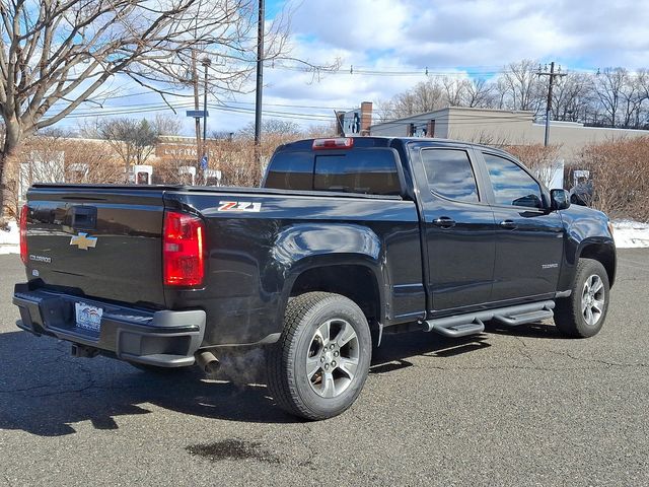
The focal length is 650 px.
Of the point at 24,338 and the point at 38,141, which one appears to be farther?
the point at 38,141

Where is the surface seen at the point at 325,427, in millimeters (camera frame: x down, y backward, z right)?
(1212, -4301, 3)

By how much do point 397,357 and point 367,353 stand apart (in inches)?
58.8

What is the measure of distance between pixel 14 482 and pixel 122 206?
162cm

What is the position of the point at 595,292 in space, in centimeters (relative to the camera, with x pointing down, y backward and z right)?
(53, -711, 295)

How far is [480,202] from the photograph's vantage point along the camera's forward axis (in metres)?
5.67

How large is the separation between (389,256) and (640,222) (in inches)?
738

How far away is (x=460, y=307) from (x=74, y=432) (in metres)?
3.09

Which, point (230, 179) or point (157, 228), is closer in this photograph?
point (157, 228)

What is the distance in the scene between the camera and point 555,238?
20.8 feet

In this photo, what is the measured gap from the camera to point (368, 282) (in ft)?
15.8

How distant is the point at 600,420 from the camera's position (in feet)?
14.7

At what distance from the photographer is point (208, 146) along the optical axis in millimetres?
18719

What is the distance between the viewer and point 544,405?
4781 mm

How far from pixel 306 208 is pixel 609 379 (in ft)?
10.1

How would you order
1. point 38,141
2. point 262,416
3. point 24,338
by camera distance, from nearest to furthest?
point 262,416 < point 24,338 < point 38,141

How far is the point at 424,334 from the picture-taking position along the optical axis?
281 inches

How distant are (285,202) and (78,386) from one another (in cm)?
231

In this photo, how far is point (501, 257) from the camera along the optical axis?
5.74m

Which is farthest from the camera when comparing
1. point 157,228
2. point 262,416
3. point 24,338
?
point 24,338

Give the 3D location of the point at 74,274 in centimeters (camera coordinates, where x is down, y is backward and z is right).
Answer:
(20, -433, -166)

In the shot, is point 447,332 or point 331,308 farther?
point 447,332

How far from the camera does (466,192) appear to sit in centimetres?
562
